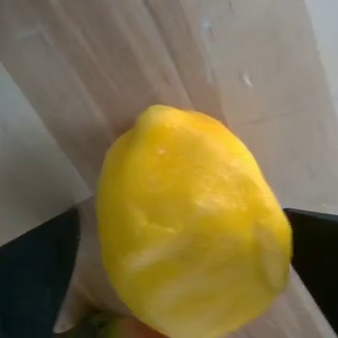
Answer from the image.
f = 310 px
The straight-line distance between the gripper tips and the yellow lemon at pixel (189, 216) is 3.6 cm.
